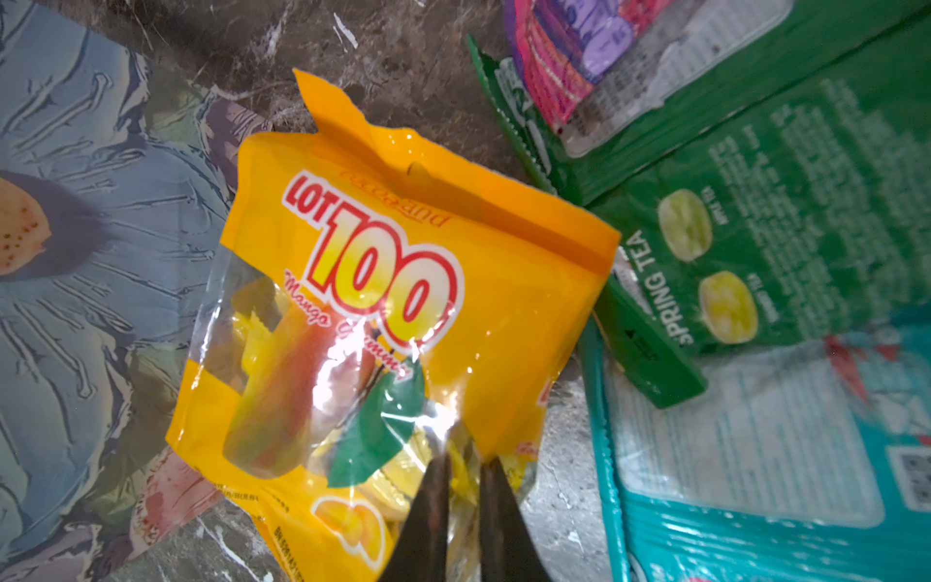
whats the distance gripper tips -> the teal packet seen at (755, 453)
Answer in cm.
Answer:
About 8.1 centimeters
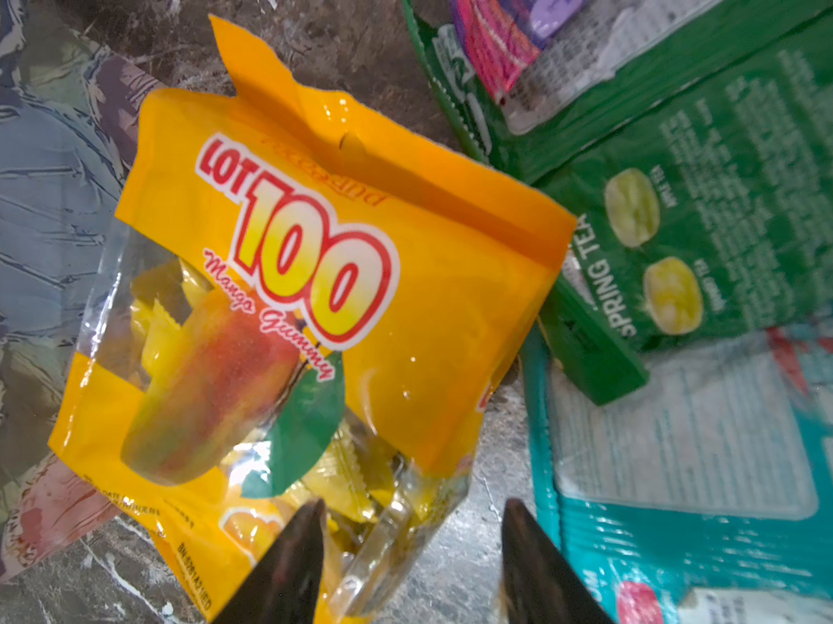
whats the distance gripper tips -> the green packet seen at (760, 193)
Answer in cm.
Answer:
About 11.2 centimeters
